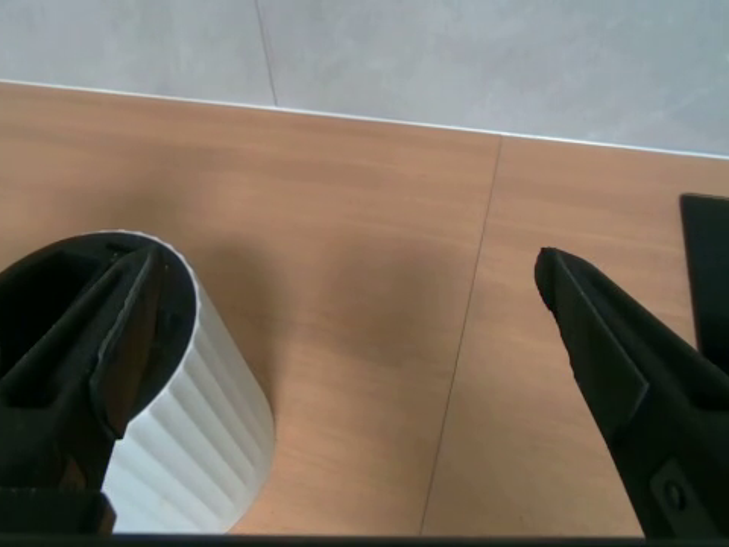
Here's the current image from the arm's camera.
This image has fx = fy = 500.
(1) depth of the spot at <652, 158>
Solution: That's 640mm.
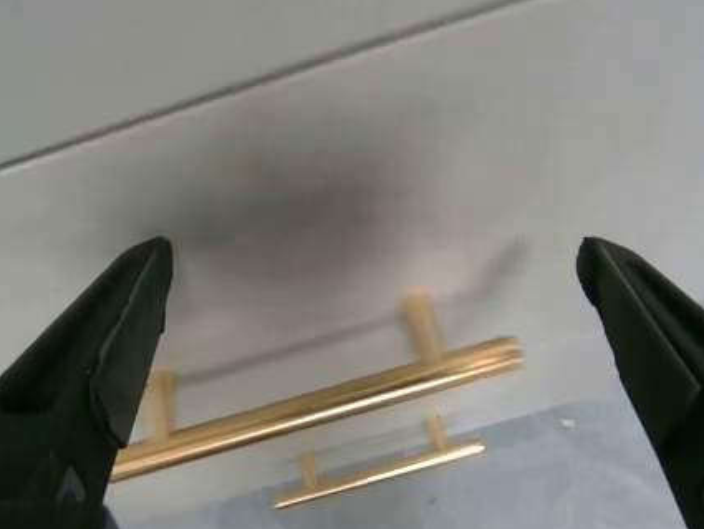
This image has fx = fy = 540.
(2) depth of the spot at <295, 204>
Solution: That's 172mm.
